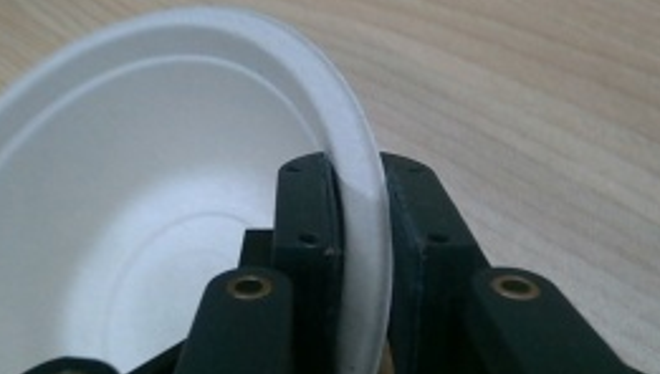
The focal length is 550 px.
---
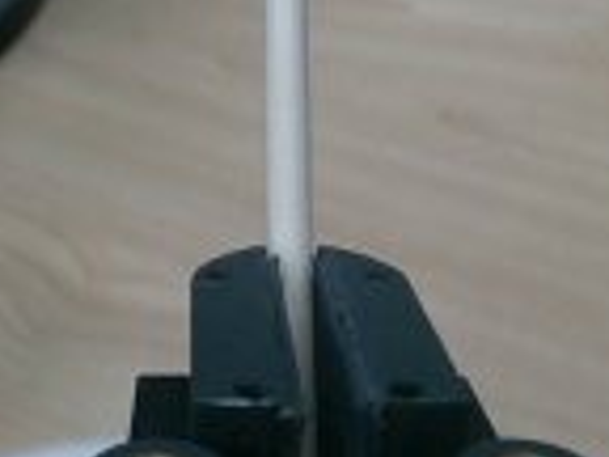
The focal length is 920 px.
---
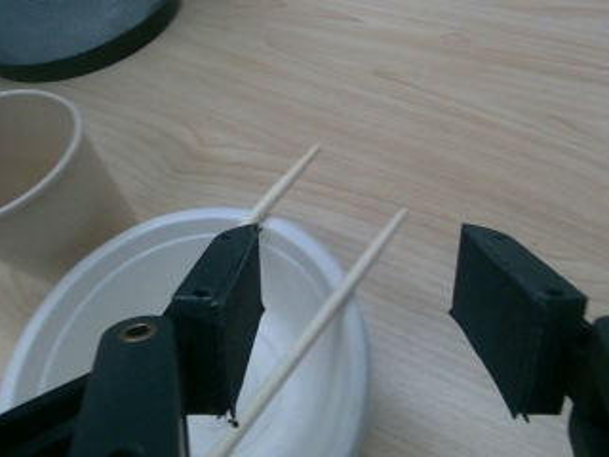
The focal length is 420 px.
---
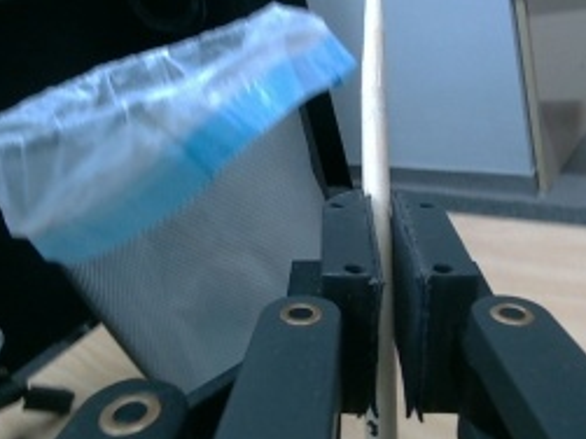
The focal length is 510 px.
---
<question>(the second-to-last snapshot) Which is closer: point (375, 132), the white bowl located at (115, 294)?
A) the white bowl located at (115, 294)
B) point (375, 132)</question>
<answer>A</answer>
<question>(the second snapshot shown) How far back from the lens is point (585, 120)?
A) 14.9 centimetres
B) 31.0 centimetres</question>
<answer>B</answer>
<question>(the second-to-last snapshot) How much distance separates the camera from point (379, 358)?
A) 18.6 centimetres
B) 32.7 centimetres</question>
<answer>A</answer>
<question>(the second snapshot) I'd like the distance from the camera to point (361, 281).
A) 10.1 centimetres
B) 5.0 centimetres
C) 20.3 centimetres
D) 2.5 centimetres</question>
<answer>A</answer>
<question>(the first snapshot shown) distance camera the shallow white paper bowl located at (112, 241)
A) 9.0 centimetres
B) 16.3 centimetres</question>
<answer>B</answer>
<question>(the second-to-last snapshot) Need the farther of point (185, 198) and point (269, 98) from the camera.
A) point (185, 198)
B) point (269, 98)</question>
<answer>B</answer>
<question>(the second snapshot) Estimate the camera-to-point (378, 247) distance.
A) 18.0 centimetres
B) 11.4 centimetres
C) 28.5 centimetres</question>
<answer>C</answer>
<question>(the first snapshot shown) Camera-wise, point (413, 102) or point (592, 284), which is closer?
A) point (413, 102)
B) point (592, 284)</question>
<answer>B</answer>
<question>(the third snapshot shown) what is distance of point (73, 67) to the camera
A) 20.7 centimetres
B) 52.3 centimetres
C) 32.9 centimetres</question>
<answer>C</answer>
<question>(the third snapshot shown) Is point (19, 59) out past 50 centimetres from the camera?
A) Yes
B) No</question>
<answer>B</answer>
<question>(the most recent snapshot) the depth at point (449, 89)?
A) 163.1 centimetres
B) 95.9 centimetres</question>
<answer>A</answer>
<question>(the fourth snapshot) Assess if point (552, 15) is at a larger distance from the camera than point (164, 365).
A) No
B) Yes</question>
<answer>B</answer>
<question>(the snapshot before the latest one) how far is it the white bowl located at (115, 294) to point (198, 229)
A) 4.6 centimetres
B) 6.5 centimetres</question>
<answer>A</answer>
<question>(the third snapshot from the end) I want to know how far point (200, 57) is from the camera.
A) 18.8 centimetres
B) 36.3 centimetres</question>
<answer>B</answer>
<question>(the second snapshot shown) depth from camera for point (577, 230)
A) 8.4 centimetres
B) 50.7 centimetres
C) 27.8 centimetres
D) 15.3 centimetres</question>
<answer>C</answer>
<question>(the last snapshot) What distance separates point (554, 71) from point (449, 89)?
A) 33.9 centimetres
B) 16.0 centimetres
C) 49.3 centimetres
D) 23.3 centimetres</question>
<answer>A</answer>
